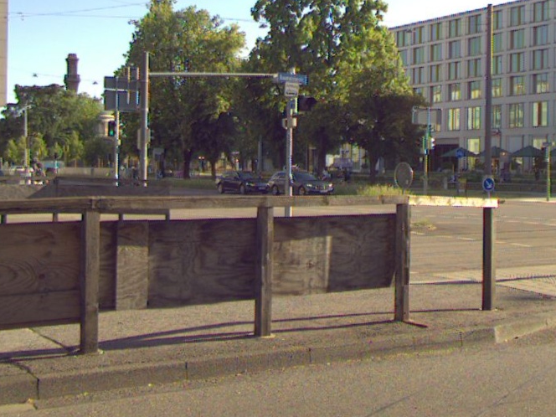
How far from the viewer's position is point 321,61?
62737 mm

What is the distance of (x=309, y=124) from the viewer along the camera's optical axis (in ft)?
207

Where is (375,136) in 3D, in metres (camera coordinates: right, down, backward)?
(7.10, -5.07, -60.25)

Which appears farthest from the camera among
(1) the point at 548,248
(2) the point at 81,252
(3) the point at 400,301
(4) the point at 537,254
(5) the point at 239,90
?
(5) the point at 239,90

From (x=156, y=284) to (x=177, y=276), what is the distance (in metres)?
0.17

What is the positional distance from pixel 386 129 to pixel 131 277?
54884 mm

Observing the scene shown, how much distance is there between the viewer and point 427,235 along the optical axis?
1698 centimetres

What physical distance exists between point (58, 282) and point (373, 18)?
65594mm

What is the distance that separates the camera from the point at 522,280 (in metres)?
10.1

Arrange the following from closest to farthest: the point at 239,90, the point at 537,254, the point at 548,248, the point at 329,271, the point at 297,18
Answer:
the point at 329,271 → the point at 537,254 → the point at 548,248 → the point at 297,18 → the point at 239,90

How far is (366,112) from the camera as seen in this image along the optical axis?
58.4 meters

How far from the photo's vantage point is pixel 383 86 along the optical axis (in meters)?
58.0

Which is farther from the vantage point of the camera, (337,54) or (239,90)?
(239,90)

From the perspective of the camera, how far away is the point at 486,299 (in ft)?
27.5

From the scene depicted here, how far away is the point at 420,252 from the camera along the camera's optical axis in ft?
44.3

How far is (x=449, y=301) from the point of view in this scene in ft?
26.9

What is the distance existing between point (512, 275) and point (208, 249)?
5.42 metres

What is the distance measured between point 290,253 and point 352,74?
5319cm

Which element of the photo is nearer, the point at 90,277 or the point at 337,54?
the point at 90,277

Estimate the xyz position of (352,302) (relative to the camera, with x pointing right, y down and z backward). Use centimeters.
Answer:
(72, 87, -807)

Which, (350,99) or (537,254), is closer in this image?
(537,254)

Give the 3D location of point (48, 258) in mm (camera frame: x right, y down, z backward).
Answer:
(-1579, 323, -5636)

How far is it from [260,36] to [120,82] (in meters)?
38.4
